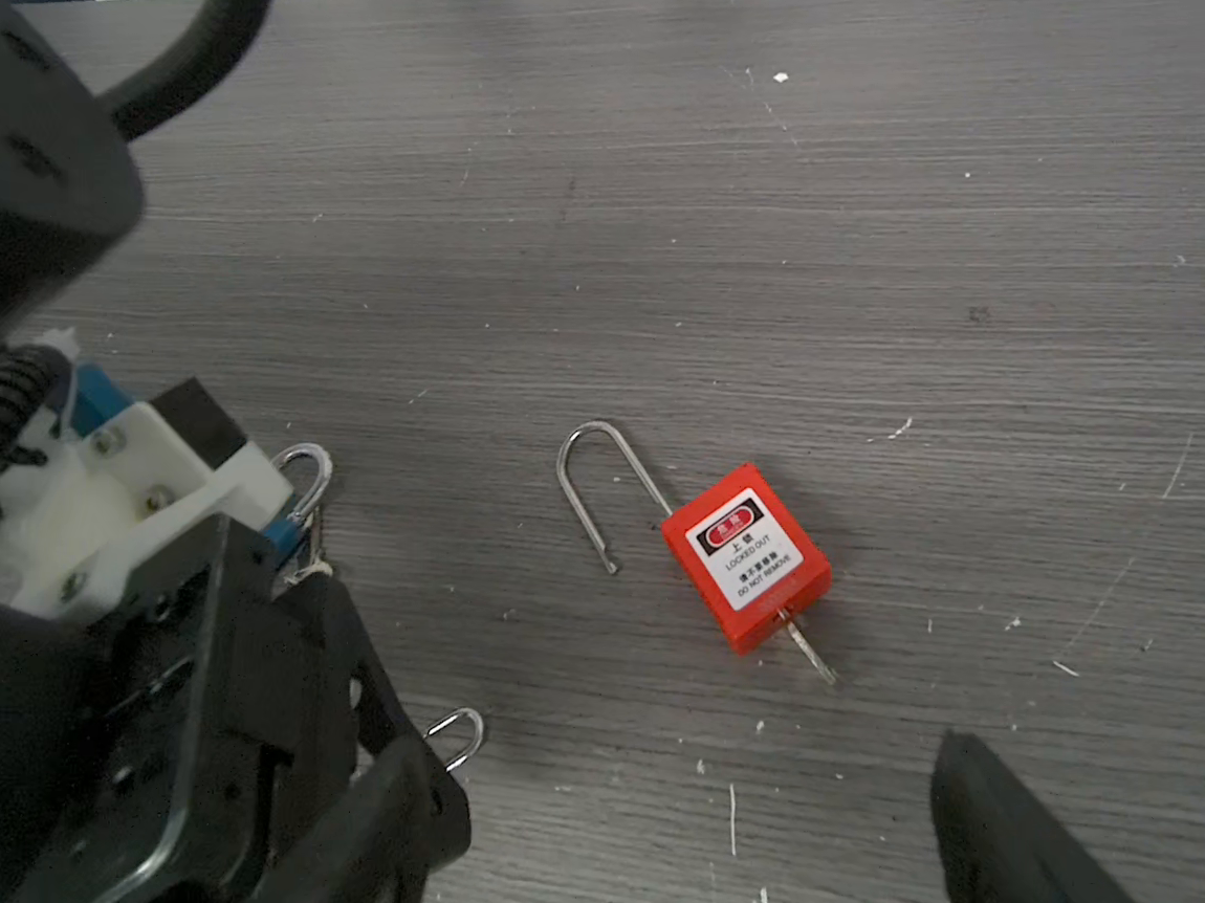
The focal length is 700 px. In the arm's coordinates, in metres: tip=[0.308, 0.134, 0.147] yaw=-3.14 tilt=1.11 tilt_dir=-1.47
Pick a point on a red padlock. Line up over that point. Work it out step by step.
Red padlock: pixel (748, 556)
Spot straight below the gripper: (767, 849)
Offset right in the picture ≈ 0.001 m
Offset up in the picture ≈ 0.073 m
Picture right, in the arm's axes = (cos(yaw), sin(yaw)) = (cos(-3.14), sin(-3.14)) = (-1.000, -0.002)
Picture up, in the arm's axes = (-sin(yaw), cos(yaw)) = (0.002, -1.000)
Move = offset right · picture right + offset up · picture up = 0.001 · (-1.000, -0.002) + 0.073 · (0.002, -1.000) = (-0.001, -0.073) m
New position = tip + move = (0.308, 0.134) + (-0.001, -0.073) = (0.307, 0.061) m
Distance to move = √((-0.001)² + (-0.073)²) = 0.073 m
Lined up before the move (within 0.02 m)? 0.073 ≥ 0.02, so no
